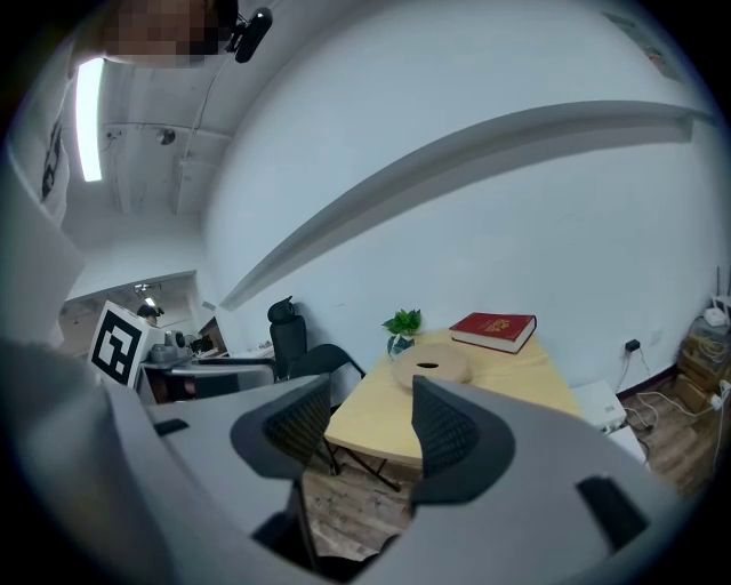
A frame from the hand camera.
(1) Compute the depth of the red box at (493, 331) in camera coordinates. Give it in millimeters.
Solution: I'd estimate 493 mm.
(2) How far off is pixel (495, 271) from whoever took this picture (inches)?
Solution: 24.7 in.
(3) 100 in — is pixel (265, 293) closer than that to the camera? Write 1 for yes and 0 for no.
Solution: 1
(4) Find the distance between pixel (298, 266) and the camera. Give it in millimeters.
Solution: Estimated at 1193 mm.
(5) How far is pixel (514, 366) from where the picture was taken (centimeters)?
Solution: Roughly 36.5 cm from the viewpoint.
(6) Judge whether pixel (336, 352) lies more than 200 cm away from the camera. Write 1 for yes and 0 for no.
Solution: 0
